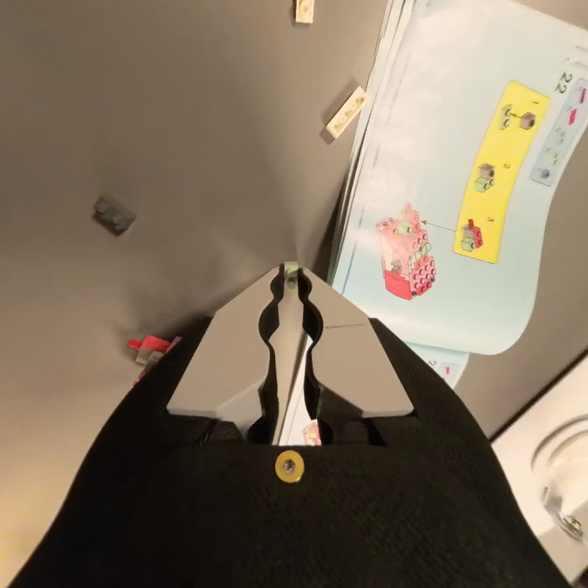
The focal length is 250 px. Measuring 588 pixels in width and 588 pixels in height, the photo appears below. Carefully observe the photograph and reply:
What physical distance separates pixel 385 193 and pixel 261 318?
103 mm

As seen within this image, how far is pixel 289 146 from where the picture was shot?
0.14 metres

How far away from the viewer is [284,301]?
0.540 ft

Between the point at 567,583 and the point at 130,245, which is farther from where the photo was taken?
the point at 130,245

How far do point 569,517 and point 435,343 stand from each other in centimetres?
26.6

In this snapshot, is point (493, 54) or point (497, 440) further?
point (497, 440)

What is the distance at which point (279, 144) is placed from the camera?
0.443ft

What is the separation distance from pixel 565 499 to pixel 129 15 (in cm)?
50.4

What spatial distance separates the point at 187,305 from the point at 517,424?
29.0cm

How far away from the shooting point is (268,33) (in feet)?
0.39

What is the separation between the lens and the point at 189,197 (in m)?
0.14

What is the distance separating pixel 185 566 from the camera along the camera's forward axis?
0.04 m

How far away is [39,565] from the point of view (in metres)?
0.04

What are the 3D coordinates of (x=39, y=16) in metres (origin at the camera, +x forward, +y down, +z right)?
(0.108, -0.122, -0.112)

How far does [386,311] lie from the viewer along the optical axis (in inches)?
5.82

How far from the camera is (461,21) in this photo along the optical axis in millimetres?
125

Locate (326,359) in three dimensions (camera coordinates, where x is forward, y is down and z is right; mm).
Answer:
(79, 21, 10)

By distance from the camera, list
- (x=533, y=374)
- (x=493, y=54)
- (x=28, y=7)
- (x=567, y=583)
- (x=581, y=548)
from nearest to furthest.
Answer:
(x=567, y=583)
(x=28, y=7)
(x=493, y=54)
(x=533, y=374)
(x=581, y=548)

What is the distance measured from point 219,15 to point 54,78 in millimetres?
83

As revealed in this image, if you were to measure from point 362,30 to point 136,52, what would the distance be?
0.357ft

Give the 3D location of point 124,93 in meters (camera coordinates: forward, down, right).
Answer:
(0.120, -0.097, -0.082)

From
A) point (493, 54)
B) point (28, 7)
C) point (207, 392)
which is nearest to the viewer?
point (207, 392)

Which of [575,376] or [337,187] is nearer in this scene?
[337,187]
